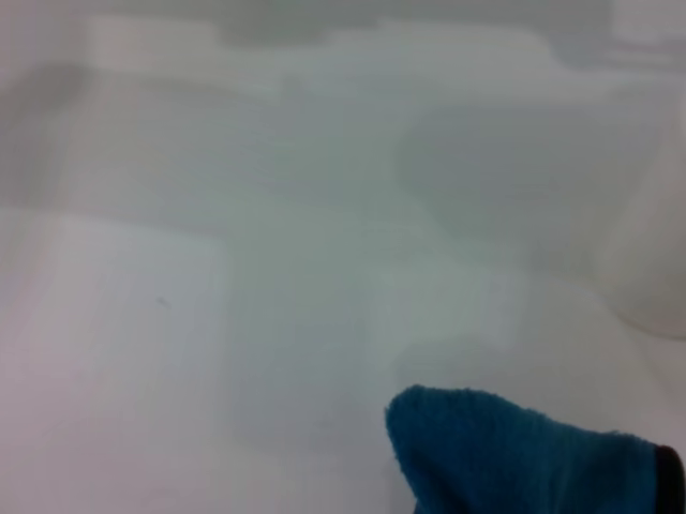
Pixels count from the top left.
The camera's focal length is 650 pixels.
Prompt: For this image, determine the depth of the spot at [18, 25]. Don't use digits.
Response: twenty-seven centimetres

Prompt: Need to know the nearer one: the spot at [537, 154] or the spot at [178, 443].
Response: the spot at [178, 443]

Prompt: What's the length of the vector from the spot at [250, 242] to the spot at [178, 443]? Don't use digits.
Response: seven centimetres

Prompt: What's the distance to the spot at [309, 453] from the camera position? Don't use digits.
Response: twenty centimetres

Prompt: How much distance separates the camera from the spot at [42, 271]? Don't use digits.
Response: twenty-two centimetres

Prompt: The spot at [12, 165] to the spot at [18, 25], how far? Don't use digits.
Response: seven centimetres

